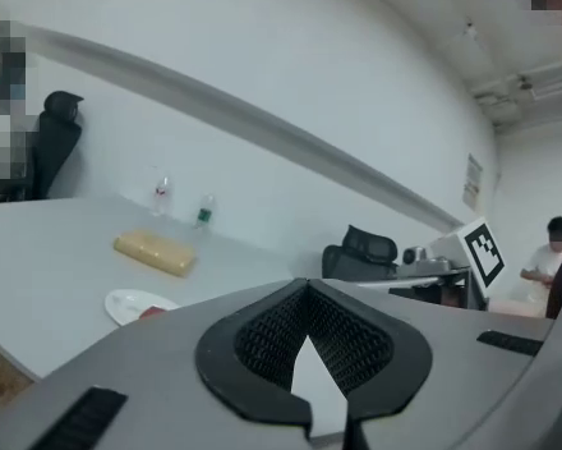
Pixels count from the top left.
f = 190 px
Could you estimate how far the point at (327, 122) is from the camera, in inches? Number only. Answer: 38.7
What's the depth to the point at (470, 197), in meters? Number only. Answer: 1.498
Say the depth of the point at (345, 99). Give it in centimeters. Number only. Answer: 97.8
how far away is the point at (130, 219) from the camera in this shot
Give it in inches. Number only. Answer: 28.7
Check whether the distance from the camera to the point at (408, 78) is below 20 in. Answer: nope
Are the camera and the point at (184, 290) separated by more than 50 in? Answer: nope
